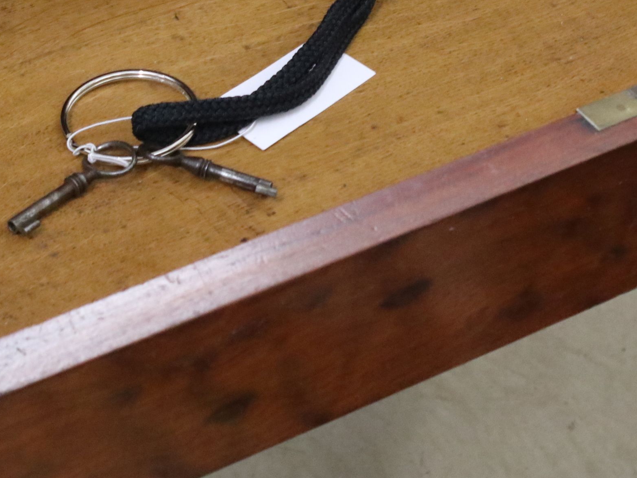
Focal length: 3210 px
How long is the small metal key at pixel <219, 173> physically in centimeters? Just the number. 4.7
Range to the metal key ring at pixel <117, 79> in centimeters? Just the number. 120.2
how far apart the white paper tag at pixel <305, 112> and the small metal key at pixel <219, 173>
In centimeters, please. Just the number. 5.4
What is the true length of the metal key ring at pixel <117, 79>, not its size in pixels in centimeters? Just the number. 5.0
